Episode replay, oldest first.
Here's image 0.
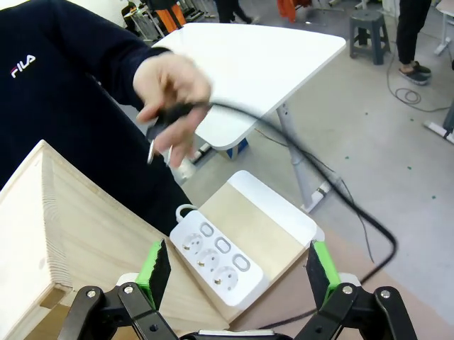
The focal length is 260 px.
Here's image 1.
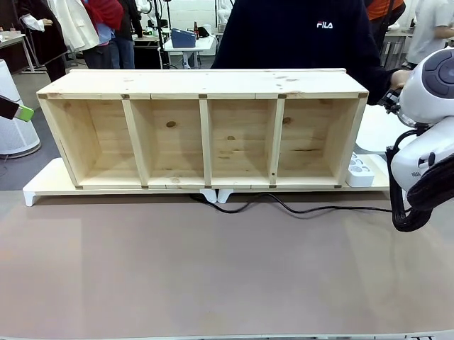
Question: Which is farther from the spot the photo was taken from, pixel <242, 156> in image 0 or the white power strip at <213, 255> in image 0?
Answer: pixel <242, 156> in image 0

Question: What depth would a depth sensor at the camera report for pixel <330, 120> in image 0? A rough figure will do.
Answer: approximately 1.8 m

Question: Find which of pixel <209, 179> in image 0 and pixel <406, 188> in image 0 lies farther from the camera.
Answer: pixel <209, 179> in image 0

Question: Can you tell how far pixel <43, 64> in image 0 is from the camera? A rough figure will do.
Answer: approximately 0.3 m

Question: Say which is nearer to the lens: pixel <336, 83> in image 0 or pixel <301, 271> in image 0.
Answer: pixel <301, 271> in image 0

